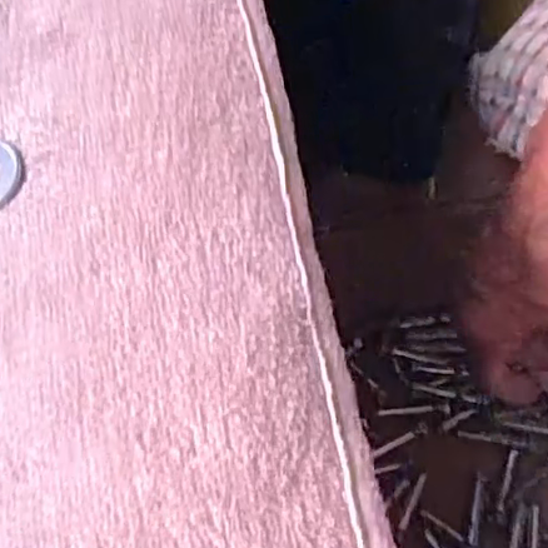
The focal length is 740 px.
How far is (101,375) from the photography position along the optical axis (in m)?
0.117

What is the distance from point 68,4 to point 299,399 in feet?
0.303

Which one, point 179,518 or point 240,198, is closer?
point 179,518

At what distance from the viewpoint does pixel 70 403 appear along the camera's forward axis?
115mm

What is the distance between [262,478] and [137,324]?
3.2 cm

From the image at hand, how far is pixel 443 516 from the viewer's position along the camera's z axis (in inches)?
21.26

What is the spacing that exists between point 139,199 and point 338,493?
61 millimetres

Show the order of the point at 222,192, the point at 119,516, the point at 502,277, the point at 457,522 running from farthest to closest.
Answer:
the point at 457,522, the point at 502,277, the point at 222,192, the point at 119,516

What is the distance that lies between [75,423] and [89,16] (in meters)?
0.083

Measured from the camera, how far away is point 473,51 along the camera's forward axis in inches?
19.04

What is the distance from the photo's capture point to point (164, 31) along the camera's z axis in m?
0.151

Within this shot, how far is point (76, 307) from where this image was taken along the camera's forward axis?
122 millimetres

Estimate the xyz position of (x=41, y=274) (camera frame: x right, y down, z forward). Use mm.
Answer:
(-39, 0, 124)

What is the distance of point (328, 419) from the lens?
5.07 inches

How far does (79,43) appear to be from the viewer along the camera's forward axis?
0.147 metres

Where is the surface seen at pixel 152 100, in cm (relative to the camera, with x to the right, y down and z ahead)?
(-2.3, -3.3, 14.2)

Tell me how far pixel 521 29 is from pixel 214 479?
1.366 feet

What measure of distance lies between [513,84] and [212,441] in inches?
15.04

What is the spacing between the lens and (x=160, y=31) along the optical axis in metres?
0.151

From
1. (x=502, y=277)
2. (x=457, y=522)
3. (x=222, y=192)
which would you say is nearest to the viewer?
(x=222, y=192)

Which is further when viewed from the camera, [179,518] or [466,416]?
[466,416]

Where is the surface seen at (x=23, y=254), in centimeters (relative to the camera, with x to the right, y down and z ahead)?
(-4.3, -0.3, 12.6)
